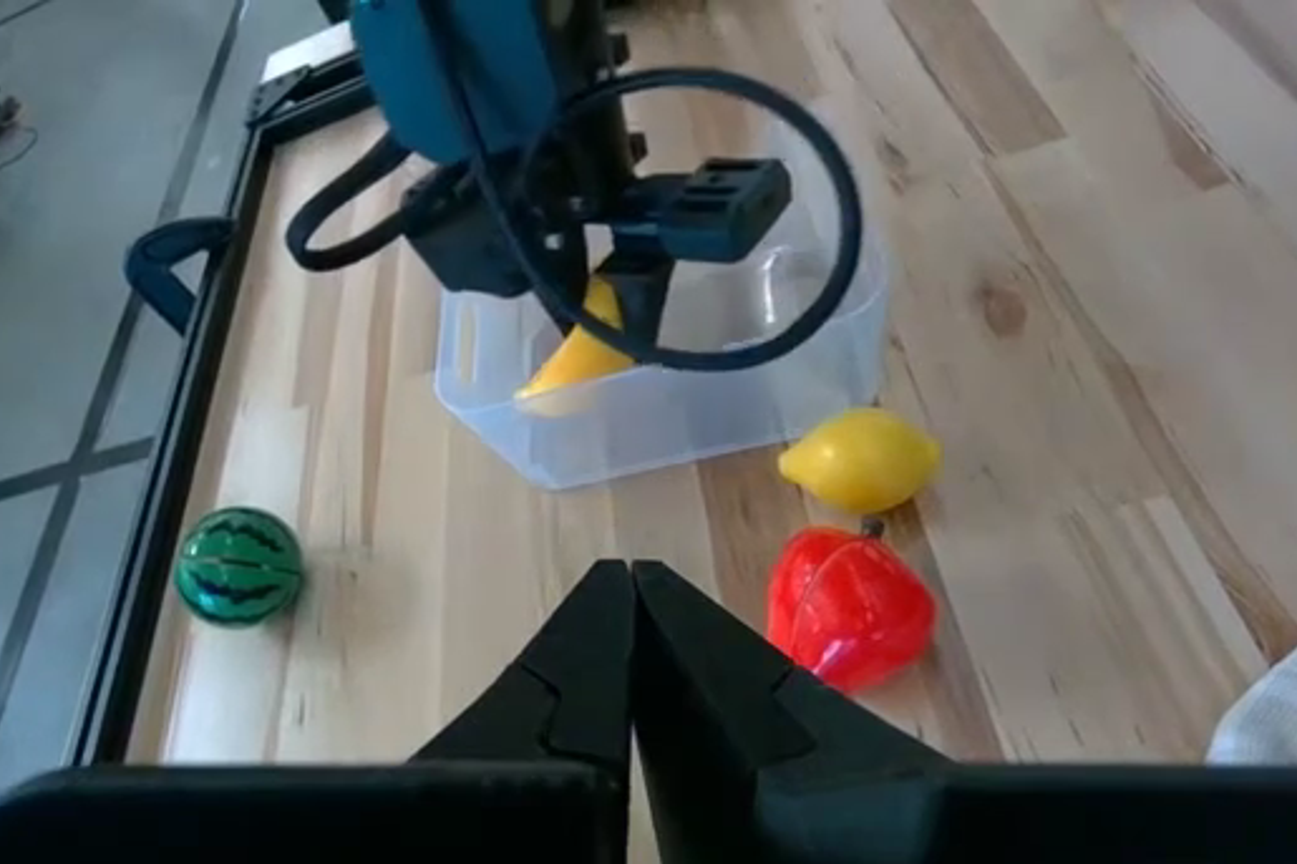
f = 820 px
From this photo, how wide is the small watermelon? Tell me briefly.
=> I'd estimate 5.8 cm.
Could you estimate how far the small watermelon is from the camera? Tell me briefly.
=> 40.1 cm from the camera.
